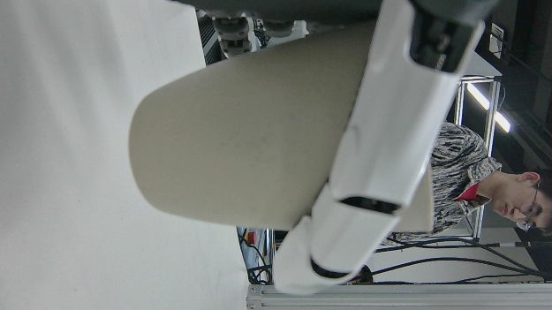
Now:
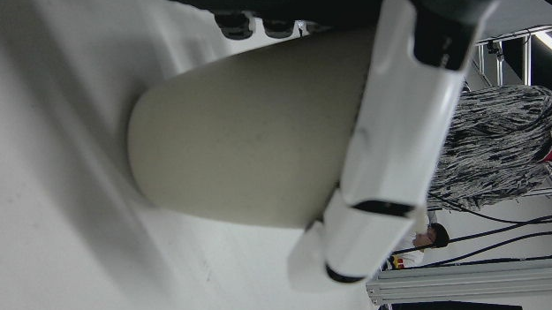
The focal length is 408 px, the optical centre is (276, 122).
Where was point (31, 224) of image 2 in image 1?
out of view
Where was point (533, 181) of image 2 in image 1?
[449, 220]
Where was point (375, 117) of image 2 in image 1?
moved
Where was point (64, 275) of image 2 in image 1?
out of view
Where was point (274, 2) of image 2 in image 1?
on the gripper
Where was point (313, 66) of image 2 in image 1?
moved
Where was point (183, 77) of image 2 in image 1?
moved
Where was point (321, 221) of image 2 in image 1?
on the gripper
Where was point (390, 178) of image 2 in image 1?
moved
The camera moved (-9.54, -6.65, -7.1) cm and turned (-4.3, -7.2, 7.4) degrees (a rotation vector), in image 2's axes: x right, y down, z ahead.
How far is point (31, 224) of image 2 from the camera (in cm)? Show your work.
Match in image 1: out of view, so can't triangulate
Estimated depth ≈ 11.6 cm
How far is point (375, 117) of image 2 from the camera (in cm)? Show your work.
Match in image 1: it moved, so can't triangulate
Estimated depth ≈ 8.6 cm
